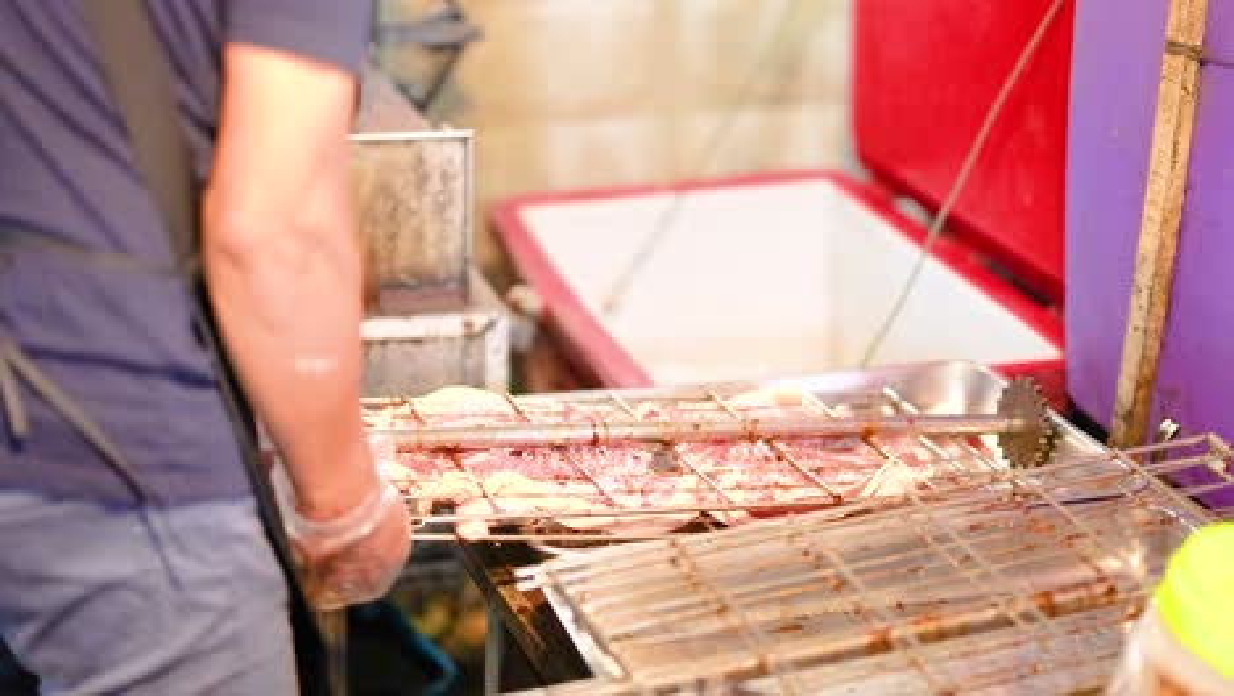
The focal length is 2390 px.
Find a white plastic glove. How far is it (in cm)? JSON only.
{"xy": [346, 544], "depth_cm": 180.1}
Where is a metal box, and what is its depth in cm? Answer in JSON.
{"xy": [415, 217], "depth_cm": 237.9}
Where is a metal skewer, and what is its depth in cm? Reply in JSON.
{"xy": [1005, 423], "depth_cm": 215.3}
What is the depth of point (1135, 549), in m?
1.908
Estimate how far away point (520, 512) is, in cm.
199.2
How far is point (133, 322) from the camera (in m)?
1.678
